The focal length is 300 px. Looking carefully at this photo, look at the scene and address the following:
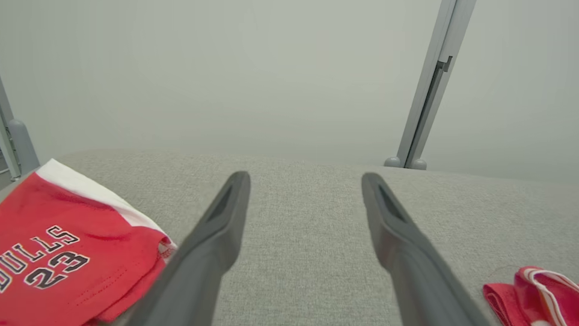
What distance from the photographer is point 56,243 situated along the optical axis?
243mm

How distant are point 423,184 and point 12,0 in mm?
885

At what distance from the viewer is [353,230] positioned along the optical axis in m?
0.30

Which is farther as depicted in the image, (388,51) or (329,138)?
(329,138)

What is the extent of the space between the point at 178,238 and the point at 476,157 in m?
0.74

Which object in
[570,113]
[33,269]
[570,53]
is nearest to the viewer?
[33,269]

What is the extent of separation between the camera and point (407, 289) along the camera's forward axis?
0.07m

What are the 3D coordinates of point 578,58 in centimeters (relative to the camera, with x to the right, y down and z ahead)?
(64.6, -23.5, 58.0)

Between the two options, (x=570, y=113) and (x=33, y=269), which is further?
(x=570, y=113)

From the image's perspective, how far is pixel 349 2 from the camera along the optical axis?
577 millimetres

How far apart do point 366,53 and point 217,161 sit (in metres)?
0.41

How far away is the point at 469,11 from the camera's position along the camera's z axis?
1.848 feet

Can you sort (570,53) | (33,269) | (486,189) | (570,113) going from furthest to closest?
(570,113) → (570,53) → (486,189) → (33,269)

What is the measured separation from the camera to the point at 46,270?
22.3cm

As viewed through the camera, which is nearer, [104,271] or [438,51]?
[104,271]

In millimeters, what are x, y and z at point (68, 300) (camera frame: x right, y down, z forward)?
(-145, 90, 198)

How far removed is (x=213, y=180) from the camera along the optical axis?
0.38 meters

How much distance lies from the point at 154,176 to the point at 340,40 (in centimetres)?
45.6

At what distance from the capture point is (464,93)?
0.65 metres

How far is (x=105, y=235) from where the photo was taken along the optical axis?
0.818ft

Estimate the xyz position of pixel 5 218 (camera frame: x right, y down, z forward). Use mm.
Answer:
(-258, 50, 276)

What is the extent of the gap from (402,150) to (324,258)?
54.2 cm

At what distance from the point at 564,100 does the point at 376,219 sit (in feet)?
2.78
